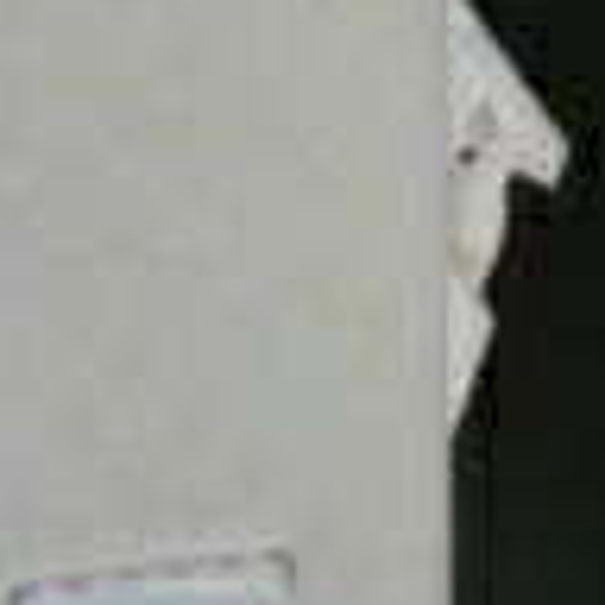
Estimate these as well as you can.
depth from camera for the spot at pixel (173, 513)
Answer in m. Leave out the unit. 0.091
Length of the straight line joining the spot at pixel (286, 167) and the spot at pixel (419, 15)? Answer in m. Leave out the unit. 0.014
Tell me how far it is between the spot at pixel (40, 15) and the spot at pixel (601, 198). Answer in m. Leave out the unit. 0.227
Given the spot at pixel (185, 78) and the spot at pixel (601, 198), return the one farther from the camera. spot at pixel (601, 198)
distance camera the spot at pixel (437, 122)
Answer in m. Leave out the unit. 0.092
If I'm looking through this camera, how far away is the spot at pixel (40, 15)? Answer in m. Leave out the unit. 0.084
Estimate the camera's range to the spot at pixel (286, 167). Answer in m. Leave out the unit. 0.090
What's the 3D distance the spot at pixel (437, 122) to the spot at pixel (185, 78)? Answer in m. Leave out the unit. 0.023
